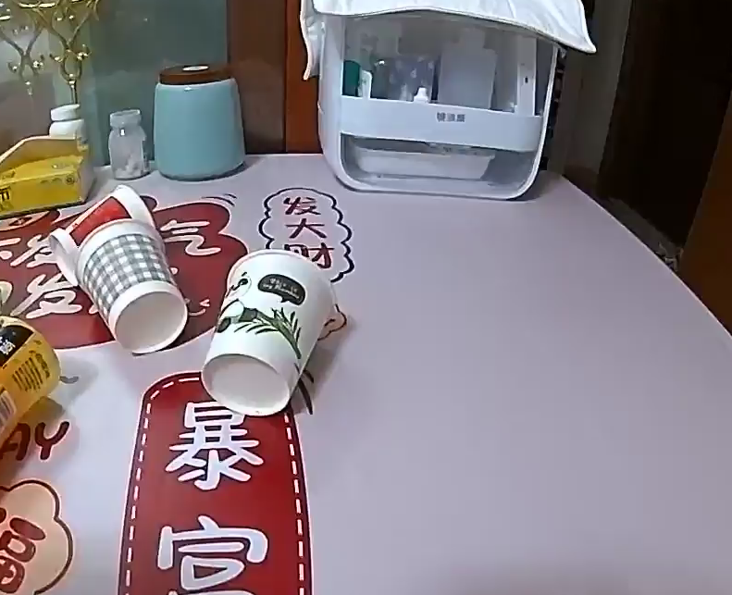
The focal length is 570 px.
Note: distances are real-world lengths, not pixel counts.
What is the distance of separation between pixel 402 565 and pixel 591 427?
177 mm

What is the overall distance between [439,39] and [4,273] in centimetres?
51.8

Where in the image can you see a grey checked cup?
(128, 276)

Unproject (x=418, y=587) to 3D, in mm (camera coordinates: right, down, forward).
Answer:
(28, 135, 243)

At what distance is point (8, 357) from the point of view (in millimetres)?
278

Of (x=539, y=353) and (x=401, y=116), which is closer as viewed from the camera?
(x=539, y=353)

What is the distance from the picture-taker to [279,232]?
548mm

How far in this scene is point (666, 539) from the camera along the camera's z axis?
11.00 inches

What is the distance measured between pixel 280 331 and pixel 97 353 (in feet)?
0.500

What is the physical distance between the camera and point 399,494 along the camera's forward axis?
29.1 cm

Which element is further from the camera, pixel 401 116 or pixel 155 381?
pixel 401 116

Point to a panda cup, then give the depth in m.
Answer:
[264, 341], 0.307 m

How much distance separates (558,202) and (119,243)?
55.2 cm

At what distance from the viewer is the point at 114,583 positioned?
223 mm

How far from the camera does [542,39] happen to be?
54.1 centimetres

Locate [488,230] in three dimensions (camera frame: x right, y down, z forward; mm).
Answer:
(131, -75, 603)

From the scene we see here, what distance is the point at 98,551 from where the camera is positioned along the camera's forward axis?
9.32 inches

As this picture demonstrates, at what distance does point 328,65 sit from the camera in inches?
23.88

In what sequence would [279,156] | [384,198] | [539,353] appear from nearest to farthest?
1. [539,353]
2. [384,198]
3. [279,156]

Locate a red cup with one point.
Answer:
[105,214]
